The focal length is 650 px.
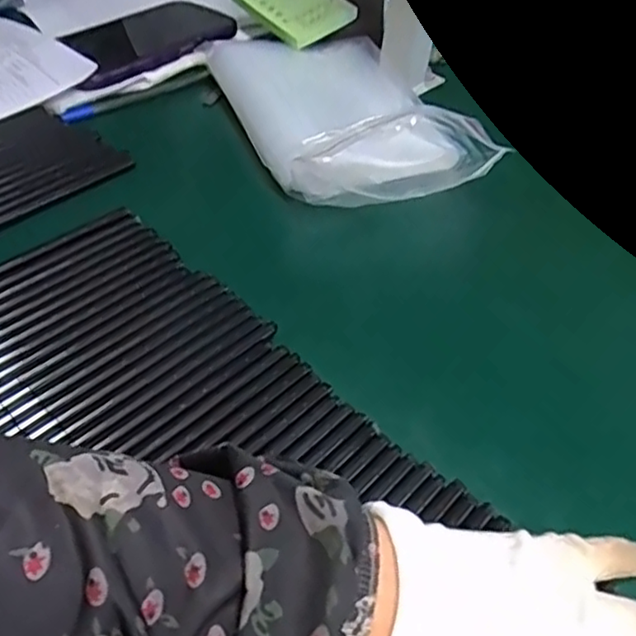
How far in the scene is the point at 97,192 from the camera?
0.43m

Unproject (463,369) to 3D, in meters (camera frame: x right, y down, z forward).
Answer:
(0.104, 0.037, 0.466)

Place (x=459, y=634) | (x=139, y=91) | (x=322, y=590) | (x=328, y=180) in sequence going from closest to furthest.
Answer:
1. (x=322, y=590)
2. (x=459, y=634)
3. (x=328, y=180)
4. (x=139, y=91)

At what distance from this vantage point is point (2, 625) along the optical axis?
0.525 ft

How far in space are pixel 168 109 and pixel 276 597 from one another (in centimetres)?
42.6

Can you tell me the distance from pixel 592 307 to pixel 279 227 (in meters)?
0.23

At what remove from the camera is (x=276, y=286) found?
45.3cm

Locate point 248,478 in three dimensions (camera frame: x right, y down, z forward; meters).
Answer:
(-0.022, 0.051, 0.207)

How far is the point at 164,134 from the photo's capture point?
49.1cm

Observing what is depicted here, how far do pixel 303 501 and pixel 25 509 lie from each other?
0.258 feet

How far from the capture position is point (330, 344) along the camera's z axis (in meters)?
0.46

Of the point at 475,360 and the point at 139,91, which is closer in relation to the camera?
the point at 475,360

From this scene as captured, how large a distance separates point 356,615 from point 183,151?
36.8 centimetres

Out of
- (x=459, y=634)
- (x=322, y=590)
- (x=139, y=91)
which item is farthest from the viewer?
(x=139, y=91)

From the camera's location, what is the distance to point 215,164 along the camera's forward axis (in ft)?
1.51

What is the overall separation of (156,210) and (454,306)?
21.6cm

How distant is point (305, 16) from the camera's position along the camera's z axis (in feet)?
1.89

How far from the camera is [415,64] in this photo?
0.55 meters

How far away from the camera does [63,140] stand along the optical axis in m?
0.46

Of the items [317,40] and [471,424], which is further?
[317,40]

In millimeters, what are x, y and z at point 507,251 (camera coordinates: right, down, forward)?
(134, -47, 460)

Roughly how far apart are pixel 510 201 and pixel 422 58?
176 mm

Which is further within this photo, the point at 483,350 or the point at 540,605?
the point at 483,350
